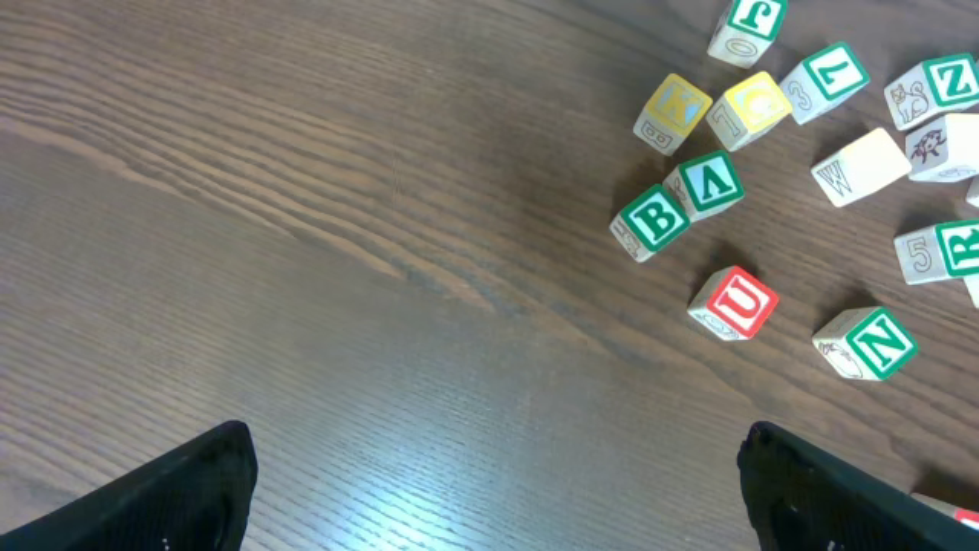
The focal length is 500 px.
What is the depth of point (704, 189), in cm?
28.0
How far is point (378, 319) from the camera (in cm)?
30.6
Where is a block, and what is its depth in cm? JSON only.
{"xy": [731, 306], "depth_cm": 26.9}
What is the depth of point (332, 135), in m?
0.326
